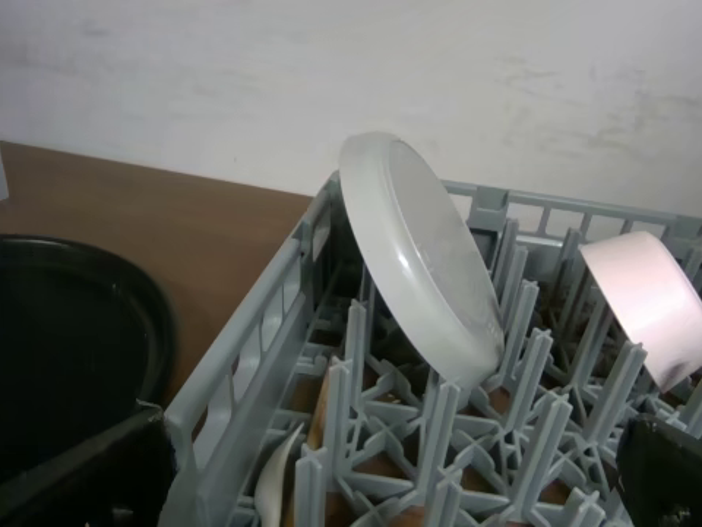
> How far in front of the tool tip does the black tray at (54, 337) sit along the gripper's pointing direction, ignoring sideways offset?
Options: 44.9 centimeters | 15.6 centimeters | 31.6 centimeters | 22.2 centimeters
22.2 centimeters
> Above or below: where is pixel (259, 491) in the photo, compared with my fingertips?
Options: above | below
below
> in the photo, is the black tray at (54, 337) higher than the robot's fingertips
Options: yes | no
yes
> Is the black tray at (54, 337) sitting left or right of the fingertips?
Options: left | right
left
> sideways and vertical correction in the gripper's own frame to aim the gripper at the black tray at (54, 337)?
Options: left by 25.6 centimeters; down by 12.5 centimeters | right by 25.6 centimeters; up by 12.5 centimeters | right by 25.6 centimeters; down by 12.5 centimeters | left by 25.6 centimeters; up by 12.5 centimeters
left by 25.6 centimeters; down by 12.5 centimeters
